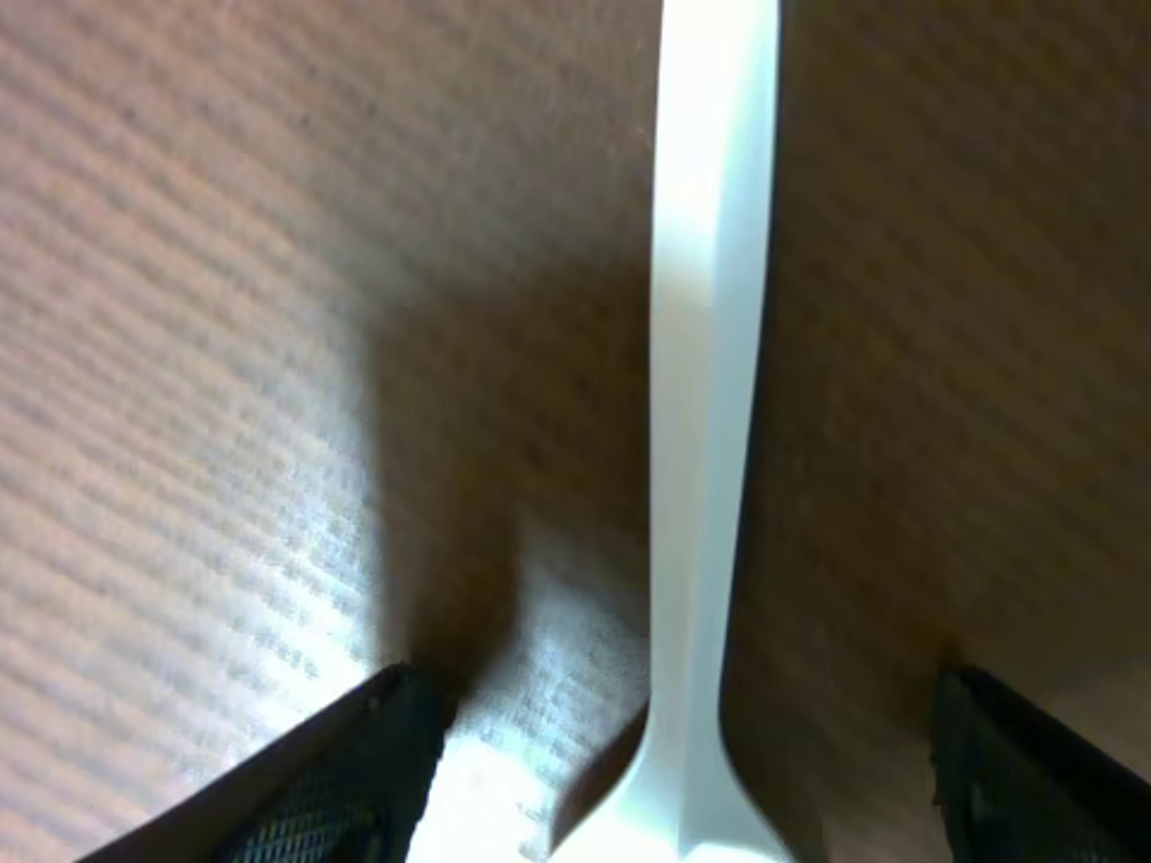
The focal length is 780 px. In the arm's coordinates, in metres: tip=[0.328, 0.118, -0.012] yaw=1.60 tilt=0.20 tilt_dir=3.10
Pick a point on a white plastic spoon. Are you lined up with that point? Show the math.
White plastic spoon: at (677, 813)
Spot straight below the gripper: (667, 709)
Gap right in the image ≈ 0.001 m
Gap up in the image ≈ -0.011 m
Image right, in the arm's axes = (cos(yaw), sin(yaw)) = (cos(1.60), sin(1.60)) = (-0.029, 1.000)
Image up, in the arm's axes = (-sin(yaw), cos(yaw)) = (-1.000, -0.029)
Move = gap right · image right + gap up · image up = 0.001 · (-0.029, 1.000) + (-0.011) · (-1.000, -0.029) = (0.011, 0.001) m
Goal = tip + move = (0.328, 0.118) + (0.011, 0.001) = (0.339, 0.119) m
Distance to move = √(0.011² + 0.001²) = 0.011 m
Lined up (within 0.02 m)? 0.011 < 0.02, so yes
